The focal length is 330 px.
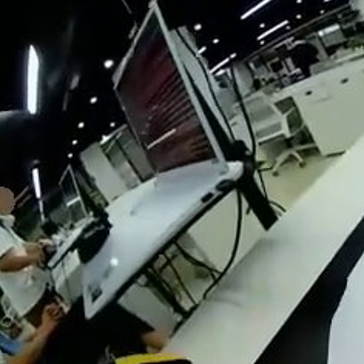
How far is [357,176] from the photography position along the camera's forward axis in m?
0.48

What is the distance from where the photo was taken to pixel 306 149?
10.084 feet

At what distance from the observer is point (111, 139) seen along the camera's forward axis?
5962 mm

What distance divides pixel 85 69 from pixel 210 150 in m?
5.03

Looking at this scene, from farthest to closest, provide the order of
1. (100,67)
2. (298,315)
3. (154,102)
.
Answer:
1. (100,67)
2. (154,102)
3. (298,315)

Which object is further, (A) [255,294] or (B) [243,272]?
(B) [243,272]

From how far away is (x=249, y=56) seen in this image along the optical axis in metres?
5.51

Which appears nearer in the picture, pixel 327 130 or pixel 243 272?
pixel 243 272

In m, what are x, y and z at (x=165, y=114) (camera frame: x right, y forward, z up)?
(-0.029, 0.485, 0.099)

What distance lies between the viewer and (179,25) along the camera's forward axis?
496.8 centimetres

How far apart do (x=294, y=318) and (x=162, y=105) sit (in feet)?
1.13

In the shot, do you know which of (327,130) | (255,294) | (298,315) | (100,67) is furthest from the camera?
(100,67)

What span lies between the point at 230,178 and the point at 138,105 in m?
0.29

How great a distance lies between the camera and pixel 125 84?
60.3 centimetres

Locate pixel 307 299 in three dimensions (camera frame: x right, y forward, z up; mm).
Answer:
(124, 294, -119)

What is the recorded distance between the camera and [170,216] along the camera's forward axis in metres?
0.41

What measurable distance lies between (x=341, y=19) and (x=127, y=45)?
11.812 feet

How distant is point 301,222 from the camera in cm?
45.6

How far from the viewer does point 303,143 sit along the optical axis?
311.6 centimetres

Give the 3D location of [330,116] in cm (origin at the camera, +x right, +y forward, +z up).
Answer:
(117.3, 247.4, 58.5)

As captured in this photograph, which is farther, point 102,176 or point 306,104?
point 102,176

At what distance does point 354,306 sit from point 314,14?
631.2 cm

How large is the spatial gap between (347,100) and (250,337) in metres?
2.44
